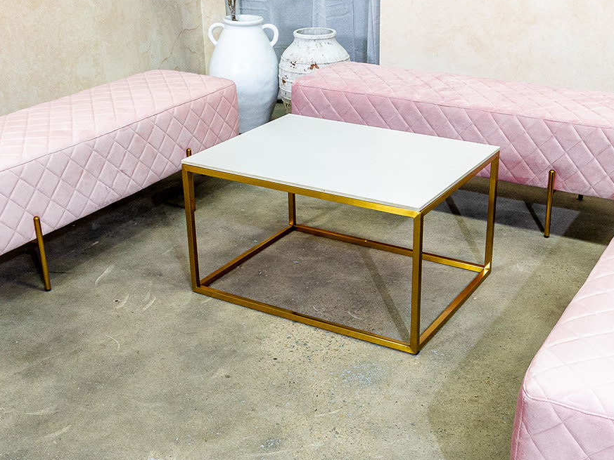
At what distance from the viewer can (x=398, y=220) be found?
296 centimetres

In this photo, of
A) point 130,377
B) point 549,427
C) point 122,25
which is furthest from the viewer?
point 122,25

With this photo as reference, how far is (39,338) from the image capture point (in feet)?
7.41

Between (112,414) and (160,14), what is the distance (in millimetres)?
2747

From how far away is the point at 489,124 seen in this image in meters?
2.75

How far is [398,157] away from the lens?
2372 mm

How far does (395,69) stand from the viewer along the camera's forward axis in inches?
129

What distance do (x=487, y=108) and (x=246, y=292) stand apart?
1.05m

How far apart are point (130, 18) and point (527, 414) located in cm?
324

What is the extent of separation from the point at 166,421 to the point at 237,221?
1.20m

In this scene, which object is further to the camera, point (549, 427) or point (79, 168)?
point (79, 168)

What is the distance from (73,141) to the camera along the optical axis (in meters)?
2.53

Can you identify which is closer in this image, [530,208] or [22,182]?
[22,182]

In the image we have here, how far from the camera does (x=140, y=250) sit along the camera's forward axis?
278cm

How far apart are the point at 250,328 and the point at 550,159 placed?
3.82 ft

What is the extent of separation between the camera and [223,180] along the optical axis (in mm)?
3464

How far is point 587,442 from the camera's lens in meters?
1.30

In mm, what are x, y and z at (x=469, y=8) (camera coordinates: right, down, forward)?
(707, -967, 3491)

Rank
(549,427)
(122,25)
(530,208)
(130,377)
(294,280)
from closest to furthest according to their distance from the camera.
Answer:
(549,427) < (130,377) < (294,280) < (530,208) < (122,25)

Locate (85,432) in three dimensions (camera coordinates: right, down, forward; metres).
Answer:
(-0.51, 0.47, 1.87)

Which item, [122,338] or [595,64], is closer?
[122,338]

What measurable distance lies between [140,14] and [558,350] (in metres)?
3.20

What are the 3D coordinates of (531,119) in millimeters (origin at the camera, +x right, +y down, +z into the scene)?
(747, -370, 2659)
